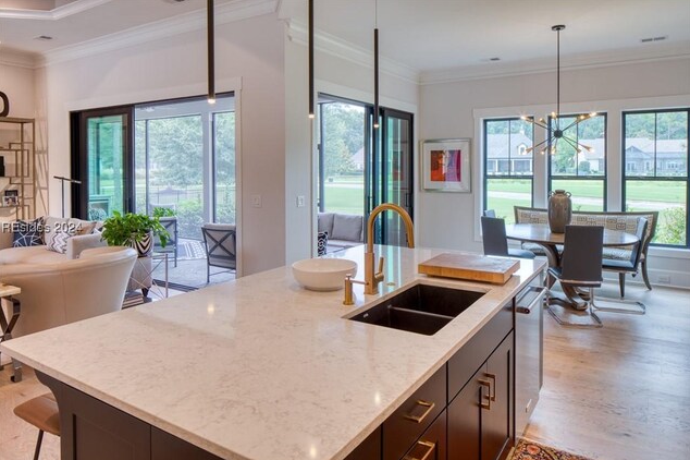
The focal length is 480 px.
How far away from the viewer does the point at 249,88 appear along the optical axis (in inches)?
186

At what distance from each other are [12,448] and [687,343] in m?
4.92

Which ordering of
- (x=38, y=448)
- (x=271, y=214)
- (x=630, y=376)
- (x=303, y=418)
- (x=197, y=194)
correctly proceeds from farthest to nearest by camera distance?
(x=197, y=194) > (x=271, y=214) > (x=630, y=376) > (x=38, y=448) > (x=303, y=418)

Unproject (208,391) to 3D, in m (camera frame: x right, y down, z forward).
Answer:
(-0.32, 0.38, 1.14)

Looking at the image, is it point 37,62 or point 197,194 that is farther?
point 197,194

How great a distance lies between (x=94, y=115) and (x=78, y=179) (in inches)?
37.7

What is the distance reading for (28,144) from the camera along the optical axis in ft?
23.1

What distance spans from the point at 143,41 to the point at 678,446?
239 inches

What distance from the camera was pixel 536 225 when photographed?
617cm

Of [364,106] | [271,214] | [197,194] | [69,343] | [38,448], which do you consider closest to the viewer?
[69,343]

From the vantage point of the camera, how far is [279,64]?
4513 mm

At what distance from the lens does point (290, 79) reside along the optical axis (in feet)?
15.0

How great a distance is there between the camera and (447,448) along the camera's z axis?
1.54 meters

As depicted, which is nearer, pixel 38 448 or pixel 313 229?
pixel 38 448

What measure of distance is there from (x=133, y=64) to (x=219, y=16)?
1.57m

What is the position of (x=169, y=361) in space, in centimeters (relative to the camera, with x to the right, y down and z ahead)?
(-48, 36, 134)

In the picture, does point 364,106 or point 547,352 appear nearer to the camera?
point 547,352

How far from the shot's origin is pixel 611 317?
16.1 ft

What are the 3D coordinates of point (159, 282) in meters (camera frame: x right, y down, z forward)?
(-2.49, 0.71, 6.51)

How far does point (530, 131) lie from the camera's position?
6912mm

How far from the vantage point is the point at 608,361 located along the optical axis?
377 cm

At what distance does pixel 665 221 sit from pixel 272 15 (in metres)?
5.42

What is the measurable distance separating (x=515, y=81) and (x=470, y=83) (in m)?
0.64
